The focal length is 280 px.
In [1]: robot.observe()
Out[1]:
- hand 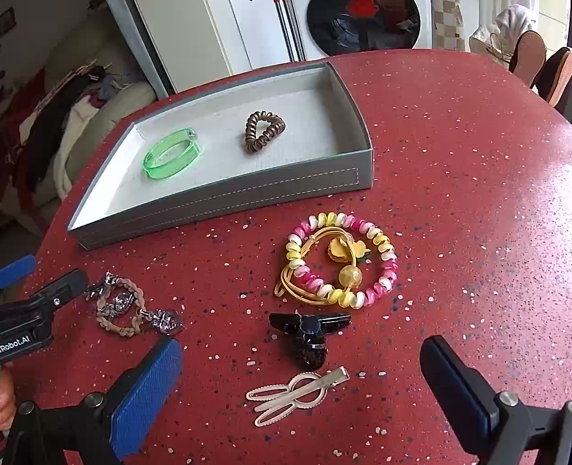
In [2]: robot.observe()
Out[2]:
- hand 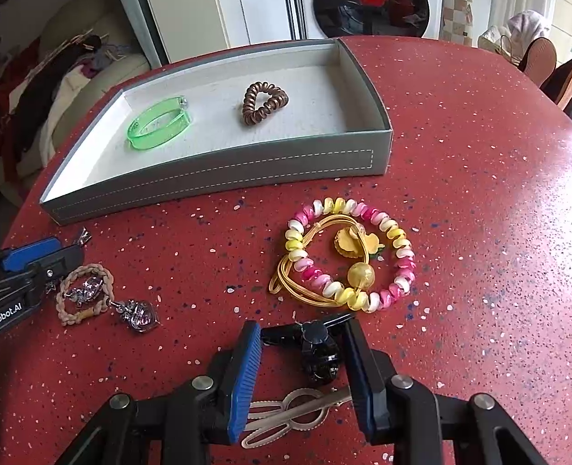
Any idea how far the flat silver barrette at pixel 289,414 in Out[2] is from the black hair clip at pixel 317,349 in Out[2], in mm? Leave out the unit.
32

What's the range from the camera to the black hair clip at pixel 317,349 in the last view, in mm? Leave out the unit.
108

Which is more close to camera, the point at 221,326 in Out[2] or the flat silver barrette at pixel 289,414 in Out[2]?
flat silver barrette at pixel 289,414 in Out[2]

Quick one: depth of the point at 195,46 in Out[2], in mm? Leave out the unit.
867

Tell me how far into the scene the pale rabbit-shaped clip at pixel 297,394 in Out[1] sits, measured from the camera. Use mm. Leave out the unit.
128

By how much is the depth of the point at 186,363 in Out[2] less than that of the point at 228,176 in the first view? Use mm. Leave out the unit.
124

